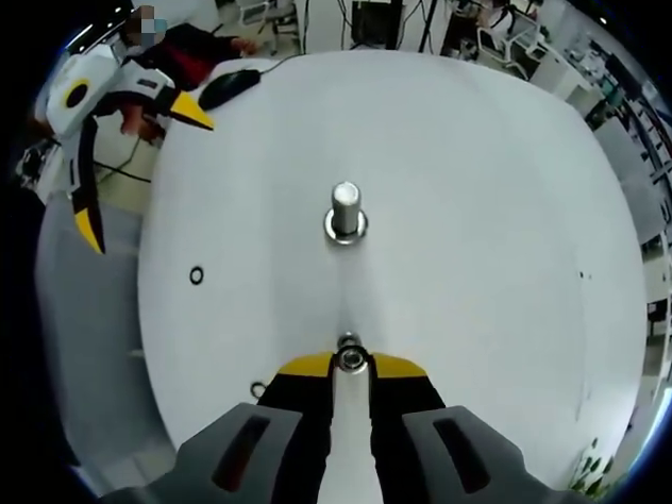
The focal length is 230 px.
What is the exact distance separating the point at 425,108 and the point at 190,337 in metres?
0.393

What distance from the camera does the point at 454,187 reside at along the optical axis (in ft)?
0.691

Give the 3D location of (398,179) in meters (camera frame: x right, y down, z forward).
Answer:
(0.063, -0.074, 0.215)

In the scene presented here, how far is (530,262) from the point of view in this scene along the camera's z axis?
184mm

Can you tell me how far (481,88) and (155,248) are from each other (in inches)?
22.43

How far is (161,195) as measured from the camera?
0.754 feet

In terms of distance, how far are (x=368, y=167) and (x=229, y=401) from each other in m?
0.273

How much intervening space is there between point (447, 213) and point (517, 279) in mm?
107

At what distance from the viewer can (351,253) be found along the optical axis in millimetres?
196

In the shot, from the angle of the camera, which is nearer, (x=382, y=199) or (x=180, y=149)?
(x=382, y=199)

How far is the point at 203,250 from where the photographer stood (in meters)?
0.204

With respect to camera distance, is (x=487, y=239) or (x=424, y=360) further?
(x=487, y=239)

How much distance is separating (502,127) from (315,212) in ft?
1.054

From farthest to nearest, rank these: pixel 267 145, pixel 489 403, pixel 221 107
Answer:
1. pixel 221 107
2. pixel 267 145
3. pixel 489 403

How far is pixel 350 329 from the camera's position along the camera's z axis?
179 mm

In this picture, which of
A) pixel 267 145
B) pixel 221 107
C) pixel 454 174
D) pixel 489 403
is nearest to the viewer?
pixel 489 403

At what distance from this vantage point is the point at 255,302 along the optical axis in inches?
7.41

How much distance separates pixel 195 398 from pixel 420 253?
0.271m

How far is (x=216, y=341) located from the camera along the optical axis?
0.180 m

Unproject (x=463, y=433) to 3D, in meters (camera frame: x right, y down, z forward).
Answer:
(0.036, 0.052, 0.041)

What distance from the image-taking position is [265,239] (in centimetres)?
20.3

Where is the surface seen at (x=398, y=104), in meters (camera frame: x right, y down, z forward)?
(0.081, -0.198, 0.248)

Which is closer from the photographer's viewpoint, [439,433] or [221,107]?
[439,433]
